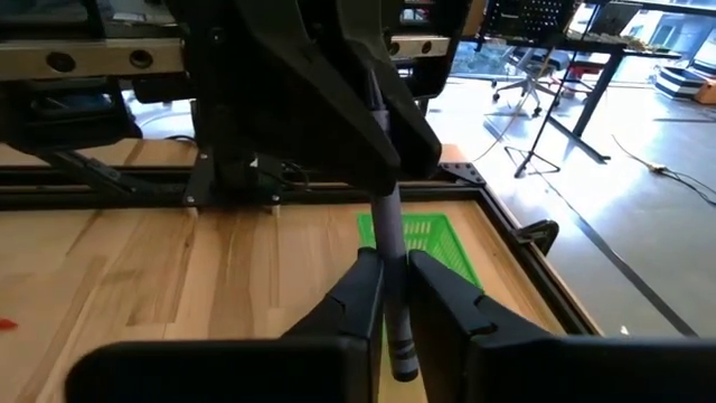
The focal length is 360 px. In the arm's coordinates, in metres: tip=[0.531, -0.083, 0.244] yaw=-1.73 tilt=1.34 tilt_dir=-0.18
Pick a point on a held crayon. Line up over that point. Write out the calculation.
Held crayon: pixel (388, 240)
Spot straight below the gripper: (400, 263)
Gap right in the picture ≈ -0.005 m
Gap up in the picture ≈ -0.001 m
Picture right, in the arm's axes = (cos(yaw), sin(yaw)) = (cos(-1.73), sin(-1.73)) = (-0.159, -0.987)
Picture up, in the arm's axes = (-sin(yaw), cos(yaw)) = (0.987, -0.159)
Move = gap right × picture right + gap up × picture up = -0.005 × (-0.159, -0.987) + (-0.001) × (0.987, -0.159) = (0.000, 0.005) m
Target = tip + move = (0.531, -0.083) + (0.000, 0.005) = (0.531, -0.078) m
Distance to move = √(0.000² + 0.005²) = 0.005 m
Lined up before the move (within 0.02 m)? 0.005 < 0.02, so yes
